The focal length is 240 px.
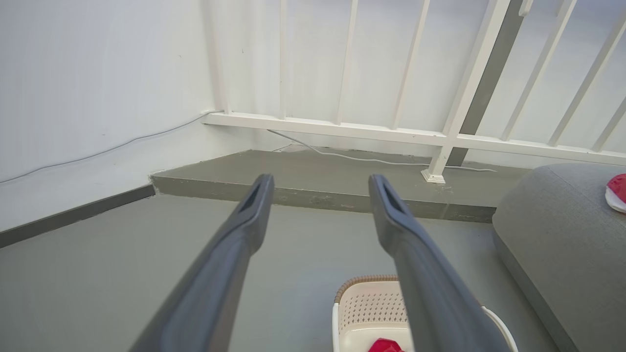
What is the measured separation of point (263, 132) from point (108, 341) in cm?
76.9

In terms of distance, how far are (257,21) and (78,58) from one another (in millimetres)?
510

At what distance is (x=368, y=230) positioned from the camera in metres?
0.765

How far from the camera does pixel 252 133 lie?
99.6cm

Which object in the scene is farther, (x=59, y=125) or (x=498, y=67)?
(x=498, y=67)

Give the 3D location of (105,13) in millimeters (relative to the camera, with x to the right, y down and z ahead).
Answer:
(-498, -371, 543)

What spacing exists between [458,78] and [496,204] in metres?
0.520

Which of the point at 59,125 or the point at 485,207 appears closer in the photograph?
the point at 59,125

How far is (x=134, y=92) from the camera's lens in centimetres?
66.0

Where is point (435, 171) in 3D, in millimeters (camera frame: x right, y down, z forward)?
(471, 15, 903)

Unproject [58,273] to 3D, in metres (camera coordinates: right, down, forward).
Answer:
(-0.634, 0.264, 0.556)

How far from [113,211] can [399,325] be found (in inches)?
35.24

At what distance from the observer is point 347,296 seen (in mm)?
453

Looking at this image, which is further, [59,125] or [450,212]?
[450,212]

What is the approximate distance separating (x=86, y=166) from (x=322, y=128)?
0.721m

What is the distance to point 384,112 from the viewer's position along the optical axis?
1.052 metres

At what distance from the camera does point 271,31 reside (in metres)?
0.843

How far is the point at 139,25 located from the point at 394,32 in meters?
0.827

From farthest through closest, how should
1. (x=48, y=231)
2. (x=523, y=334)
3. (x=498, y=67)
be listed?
(x=498, y=67) → (x=48, y=231) → (x=523, y=334)

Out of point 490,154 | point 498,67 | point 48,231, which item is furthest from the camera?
point 490,154

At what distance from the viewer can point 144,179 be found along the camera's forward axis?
0.794 m

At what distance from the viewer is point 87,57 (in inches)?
22.04

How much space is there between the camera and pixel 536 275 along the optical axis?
1.685ft
